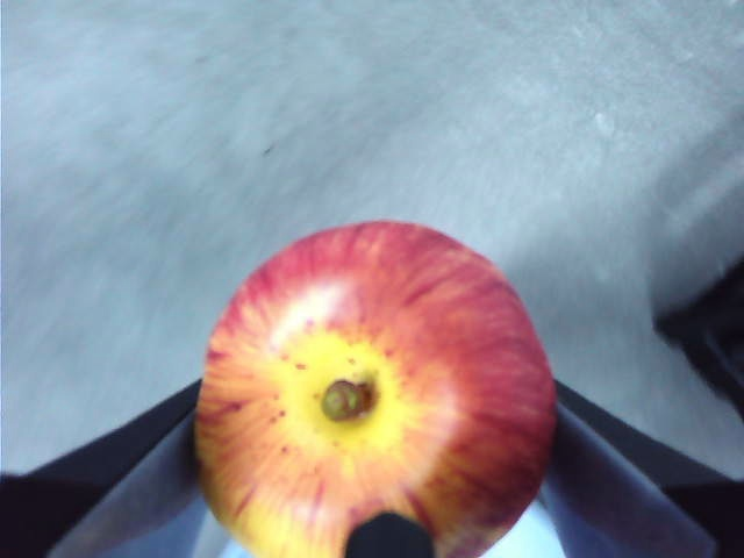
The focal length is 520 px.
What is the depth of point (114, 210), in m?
0.292
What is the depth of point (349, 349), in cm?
8.9
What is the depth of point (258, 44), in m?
0.311
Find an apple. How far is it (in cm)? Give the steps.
Pixel: (378, 380)
Edge pixels: (201, 389), (553, 389)
Apparent size = 553 - 201 = 352 px
True size ≈ 6.5 cm
Distance from the camera = focal length * true size / apparent size = 520 * 6.5 / 352 = 9.6 cm
